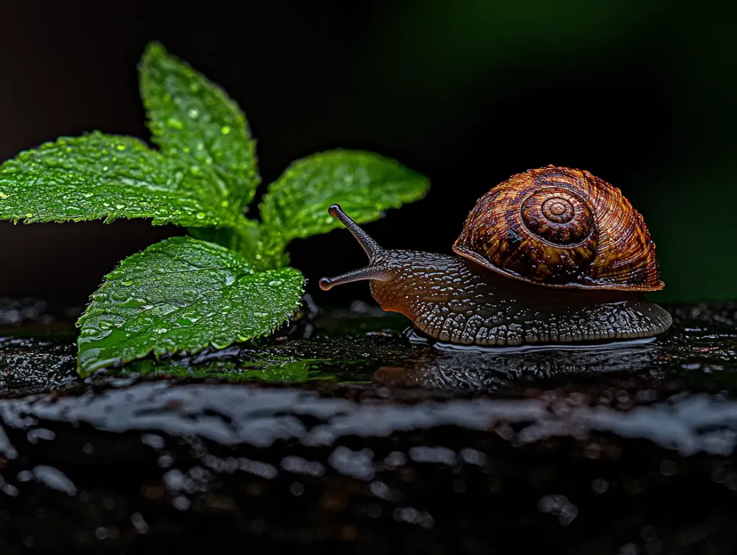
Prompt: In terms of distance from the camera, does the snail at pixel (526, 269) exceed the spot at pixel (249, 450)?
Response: Yes

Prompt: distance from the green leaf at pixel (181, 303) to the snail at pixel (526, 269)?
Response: 4 cm

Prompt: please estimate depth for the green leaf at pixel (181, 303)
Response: 10 cm

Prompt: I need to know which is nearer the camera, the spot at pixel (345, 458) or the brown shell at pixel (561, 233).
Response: The spot at pixel (345, 458)

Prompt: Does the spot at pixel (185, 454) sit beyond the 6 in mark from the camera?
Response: No

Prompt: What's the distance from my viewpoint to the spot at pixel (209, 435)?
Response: 9 cm

